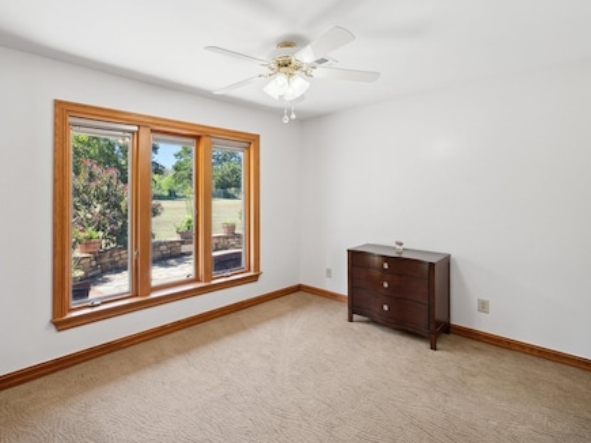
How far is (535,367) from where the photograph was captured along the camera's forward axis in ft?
9.93

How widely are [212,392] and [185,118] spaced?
2463 millimetres

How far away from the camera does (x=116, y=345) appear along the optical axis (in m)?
2.83

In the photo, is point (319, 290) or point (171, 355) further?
point (319, 290)

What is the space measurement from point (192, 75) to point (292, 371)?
8.45ft

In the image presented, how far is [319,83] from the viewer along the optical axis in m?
3.15

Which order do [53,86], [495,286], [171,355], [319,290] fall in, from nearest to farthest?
[53,86] < [171,355] < [495,286] < [319,290]

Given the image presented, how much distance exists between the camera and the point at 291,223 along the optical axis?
4.69 metres

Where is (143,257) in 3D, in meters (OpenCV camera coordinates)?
(-1.46, 0.34, 3.07)

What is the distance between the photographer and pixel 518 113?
3.18 m

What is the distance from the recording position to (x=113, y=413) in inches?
81.9

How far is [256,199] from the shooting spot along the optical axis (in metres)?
4.14

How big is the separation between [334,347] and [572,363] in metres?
1.81

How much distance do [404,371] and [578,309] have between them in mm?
1476

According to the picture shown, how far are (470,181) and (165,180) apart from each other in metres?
2.98

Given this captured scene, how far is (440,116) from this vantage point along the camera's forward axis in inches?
140

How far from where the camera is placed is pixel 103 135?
9.05ft

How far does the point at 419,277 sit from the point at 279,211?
1.89 meters

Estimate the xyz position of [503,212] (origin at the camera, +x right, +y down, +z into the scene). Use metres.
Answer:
(1.81, -0.10, 3.32)

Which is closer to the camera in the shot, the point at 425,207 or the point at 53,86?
the point at 53,86

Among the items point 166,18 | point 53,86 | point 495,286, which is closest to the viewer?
point 166,18

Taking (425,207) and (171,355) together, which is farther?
(425,207)

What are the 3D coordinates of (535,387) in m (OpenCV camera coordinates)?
(1.64, 1.14, 2.72)
